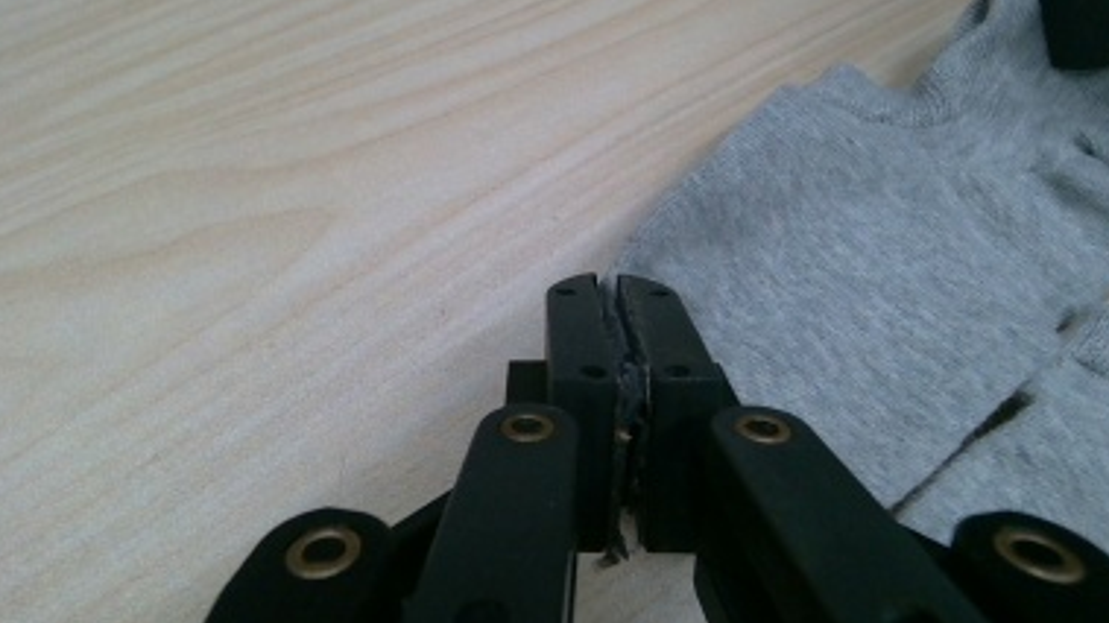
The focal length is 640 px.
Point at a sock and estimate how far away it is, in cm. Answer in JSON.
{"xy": [882, 244], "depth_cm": 13.0}
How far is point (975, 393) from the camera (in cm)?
10.6
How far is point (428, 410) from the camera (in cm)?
11.7
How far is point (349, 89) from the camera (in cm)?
15.1
